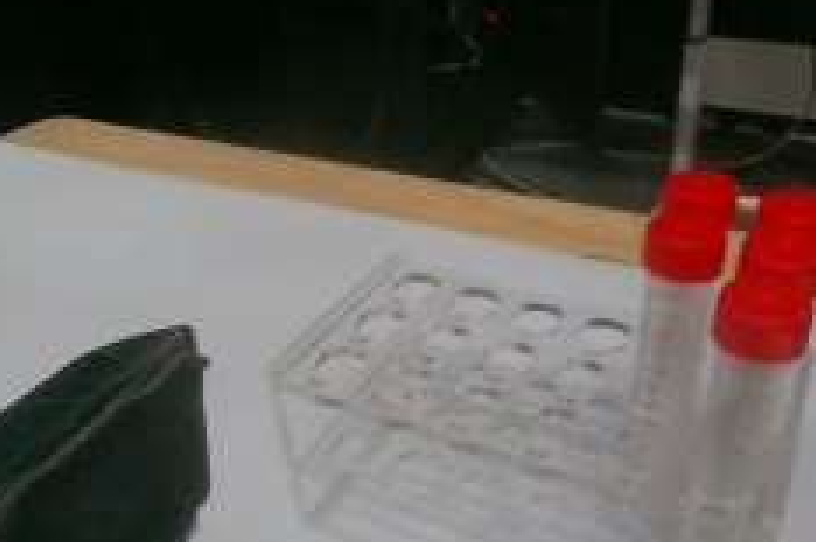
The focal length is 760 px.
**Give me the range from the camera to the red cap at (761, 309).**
16.3 cm

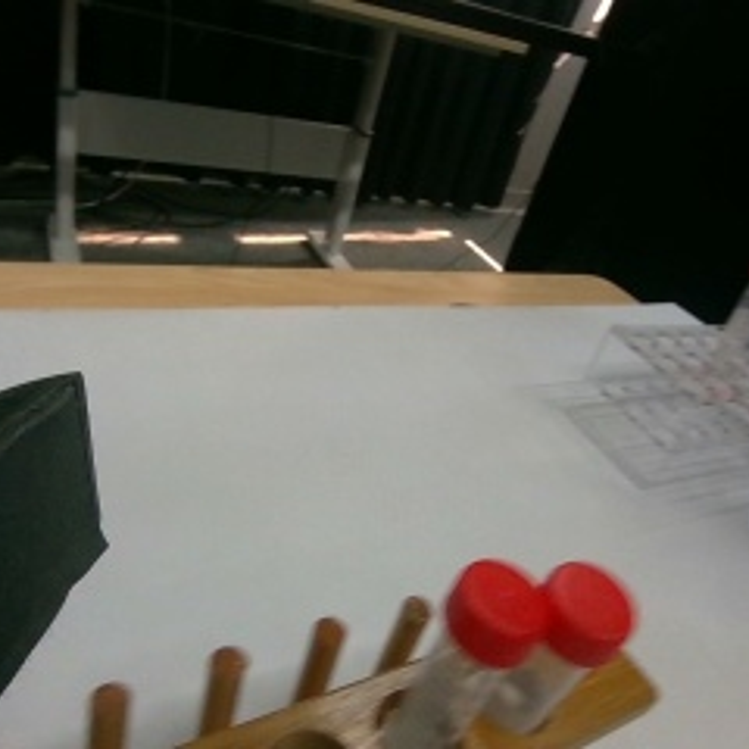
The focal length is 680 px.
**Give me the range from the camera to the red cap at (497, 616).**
13.8 cm

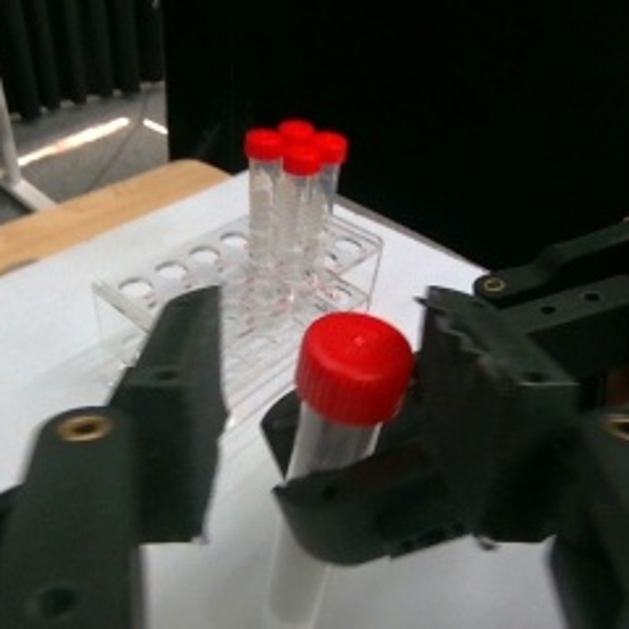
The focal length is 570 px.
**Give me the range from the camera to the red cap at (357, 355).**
11.0 cm

